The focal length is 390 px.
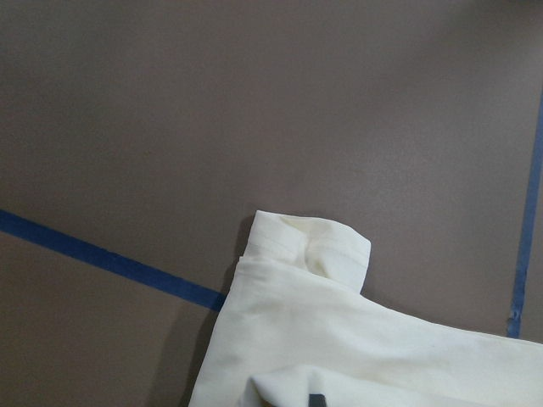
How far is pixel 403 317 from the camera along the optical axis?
0.236 meters

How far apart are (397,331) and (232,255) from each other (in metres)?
0.107

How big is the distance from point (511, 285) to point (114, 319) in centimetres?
25.2

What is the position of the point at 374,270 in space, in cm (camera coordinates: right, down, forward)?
(6.4, 4.0, 24.4)

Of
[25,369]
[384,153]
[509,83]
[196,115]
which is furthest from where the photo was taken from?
[509,83]

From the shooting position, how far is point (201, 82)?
0.246 m

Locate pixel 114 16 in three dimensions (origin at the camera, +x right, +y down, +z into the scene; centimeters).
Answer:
(-9.7, -11.6, 24.2)

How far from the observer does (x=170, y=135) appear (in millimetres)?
234

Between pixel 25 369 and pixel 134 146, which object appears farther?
pixel 134 146

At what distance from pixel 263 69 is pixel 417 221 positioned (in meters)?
0.142

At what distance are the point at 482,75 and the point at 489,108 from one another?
0.028m

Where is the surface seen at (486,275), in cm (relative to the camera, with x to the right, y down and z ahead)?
(14.4, 4.7, 26.5)

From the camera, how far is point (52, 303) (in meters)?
0.199

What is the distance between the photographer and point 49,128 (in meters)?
0.218

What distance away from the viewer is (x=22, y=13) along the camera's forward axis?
0.229 meters

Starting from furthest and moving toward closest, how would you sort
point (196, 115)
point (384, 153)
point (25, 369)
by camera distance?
1. point (384, 153)
2. point (196, 115)
3. point (25, 369)

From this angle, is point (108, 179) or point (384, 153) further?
point (384, 153)

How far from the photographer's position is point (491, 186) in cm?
28.3

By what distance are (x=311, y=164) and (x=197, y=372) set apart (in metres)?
0.139

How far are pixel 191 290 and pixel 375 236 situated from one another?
11.8 centimetres

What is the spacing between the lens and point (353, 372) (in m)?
0.217

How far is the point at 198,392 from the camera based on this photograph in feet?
0.661

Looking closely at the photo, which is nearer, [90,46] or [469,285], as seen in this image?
[90,46]
